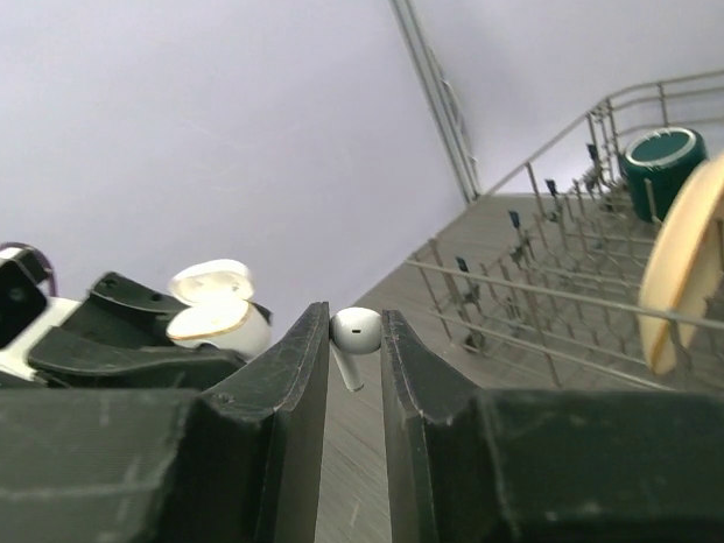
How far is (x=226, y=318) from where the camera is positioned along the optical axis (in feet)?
0.74

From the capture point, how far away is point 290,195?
2.551 ft

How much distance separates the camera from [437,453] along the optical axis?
52 mm

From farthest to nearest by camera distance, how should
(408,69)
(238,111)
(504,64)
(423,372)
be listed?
(408,69)
(504,64)
(238,111)
(423,372)

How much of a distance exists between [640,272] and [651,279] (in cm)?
26.2

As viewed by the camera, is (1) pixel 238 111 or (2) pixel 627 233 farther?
(1) pixel 238 111

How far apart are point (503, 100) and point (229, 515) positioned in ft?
2.92

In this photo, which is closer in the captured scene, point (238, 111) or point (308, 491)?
point (308, 491)

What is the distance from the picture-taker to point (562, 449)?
0.03 meters

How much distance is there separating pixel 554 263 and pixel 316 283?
1.324 feet

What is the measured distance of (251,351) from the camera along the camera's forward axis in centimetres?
23.3

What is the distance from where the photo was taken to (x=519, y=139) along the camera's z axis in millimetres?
850

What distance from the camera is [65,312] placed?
28.2 cm

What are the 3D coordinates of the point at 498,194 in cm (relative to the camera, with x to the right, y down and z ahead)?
(28.6, -16.3, 95.7)

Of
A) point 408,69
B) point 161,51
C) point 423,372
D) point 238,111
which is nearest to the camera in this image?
point 423,372

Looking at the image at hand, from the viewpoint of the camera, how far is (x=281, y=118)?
2.457 ft

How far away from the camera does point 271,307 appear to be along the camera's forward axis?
2.579 ft

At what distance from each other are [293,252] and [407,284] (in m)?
0.21

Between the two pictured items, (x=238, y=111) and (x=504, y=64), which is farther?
(x=504, y=64)

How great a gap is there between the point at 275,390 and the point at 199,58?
711 mm

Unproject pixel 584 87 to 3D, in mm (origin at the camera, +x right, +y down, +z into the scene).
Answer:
(346, -285, 701)

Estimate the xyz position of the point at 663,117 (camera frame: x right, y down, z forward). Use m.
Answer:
(0.426, -0.218, 0.636)

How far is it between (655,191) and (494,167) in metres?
0.43
